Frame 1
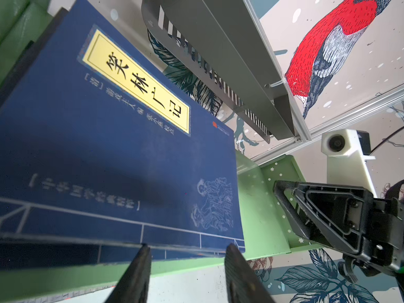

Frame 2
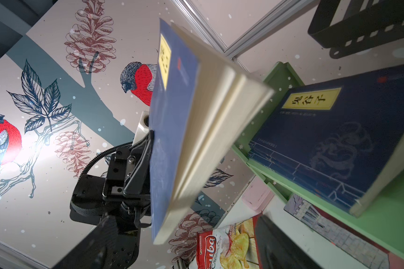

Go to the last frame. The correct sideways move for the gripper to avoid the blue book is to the left.
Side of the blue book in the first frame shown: left.
